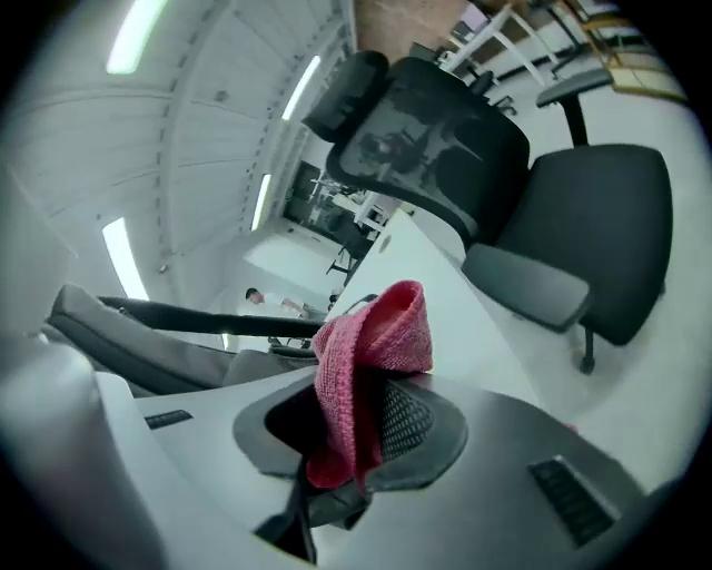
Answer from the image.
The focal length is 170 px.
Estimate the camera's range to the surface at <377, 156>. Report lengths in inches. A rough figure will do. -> Depth: 16in.
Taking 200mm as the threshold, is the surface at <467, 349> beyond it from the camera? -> nope
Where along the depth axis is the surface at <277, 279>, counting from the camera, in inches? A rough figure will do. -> Approximately 131in.
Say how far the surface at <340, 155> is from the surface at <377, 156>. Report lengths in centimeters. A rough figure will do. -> The distance is about 11cm.
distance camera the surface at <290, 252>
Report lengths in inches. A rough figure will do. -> I'd say 158in.
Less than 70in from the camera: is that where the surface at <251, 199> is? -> nope
